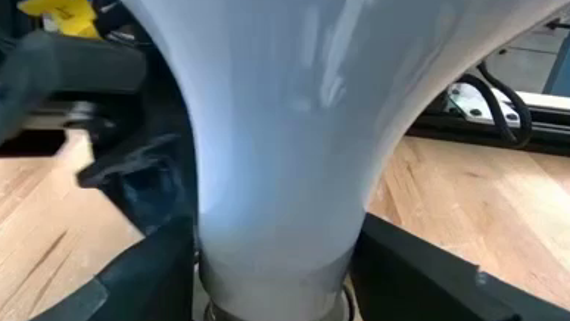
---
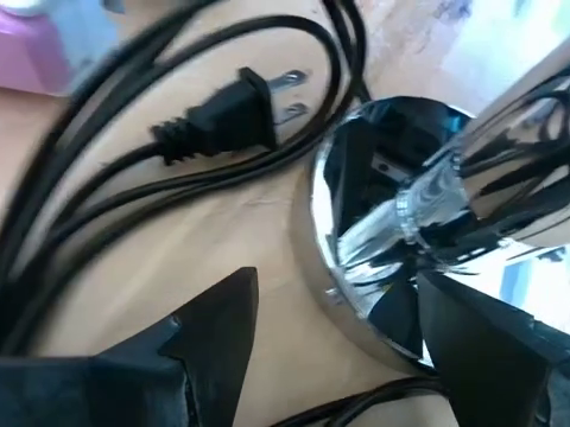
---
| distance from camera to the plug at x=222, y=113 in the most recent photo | 4.8 inches |
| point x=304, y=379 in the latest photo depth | 4.4 inches |
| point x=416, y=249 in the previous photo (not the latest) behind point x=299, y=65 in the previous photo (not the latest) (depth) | 0.9 inches |
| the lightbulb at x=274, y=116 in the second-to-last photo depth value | 2.8 inches |
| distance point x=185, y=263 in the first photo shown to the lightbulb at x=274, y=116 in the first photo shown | 1.4 inches |
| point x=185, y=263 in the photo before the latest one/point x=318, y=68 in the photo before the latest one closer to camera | point x=318, y=68 in the photo before the latest one |
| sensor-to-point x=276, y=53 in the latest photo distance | 6.3 inches |
